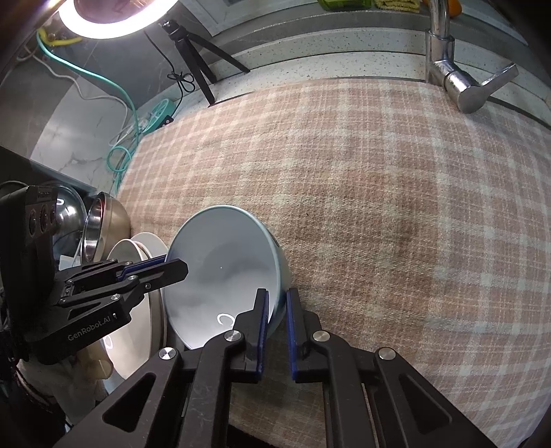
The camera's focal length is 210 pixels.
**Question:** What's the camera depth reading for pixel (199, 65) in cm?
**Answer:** 31.0 centimeters

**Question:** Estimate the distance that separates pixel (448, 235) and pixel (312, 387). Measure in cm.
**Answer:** 16.6 centimeters

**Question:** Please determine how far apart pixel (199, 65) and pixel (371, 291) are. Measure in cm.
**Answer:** 49.2 centimeters

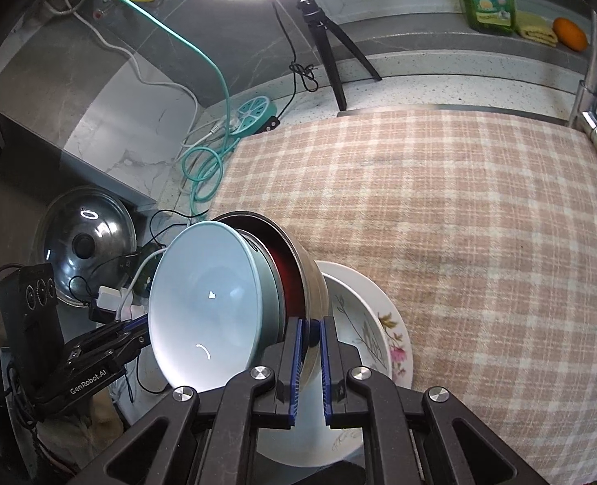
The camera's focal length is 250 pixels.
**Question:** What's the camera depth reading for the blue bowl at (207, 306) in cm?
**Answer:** 15.1 centimeters

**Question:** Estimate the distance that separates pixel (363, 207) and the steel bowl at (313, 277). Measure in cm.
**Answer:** 15.8 centimeters

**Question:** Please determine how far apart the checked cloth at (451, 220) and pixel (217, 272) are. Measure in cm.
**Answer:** 21.3 centimeters

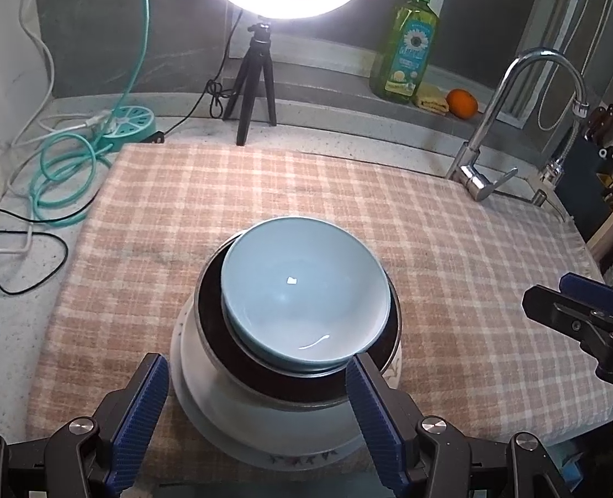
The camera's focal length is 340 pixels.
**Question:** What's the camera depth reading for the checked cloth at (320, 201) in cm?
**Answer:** 45.2 centimeters

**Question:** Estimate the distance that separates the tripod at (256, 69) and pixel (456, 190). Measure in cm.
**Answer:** 39.1 centimeters

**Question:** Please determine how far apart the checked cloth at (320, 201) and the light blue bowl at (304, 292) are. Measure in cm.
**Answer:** 23.8 centimeters

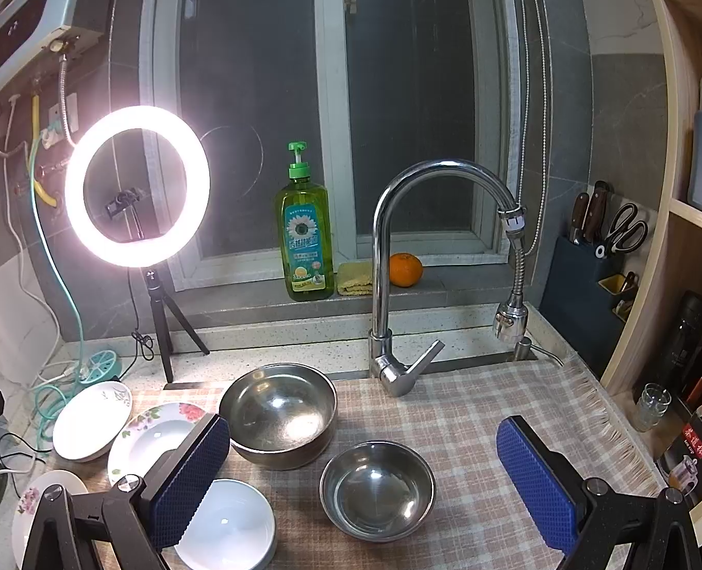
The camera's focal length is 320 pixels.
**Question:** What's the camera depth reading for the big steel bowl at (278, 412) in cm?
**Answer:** 37.6 centimeters

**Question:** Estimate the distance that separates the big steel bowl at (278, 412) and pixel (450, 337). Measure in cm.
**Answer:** 37.4 centimeters

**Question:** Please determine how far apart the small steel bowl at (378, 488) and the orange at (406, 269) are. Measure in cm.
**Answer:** 40.3 centimeters

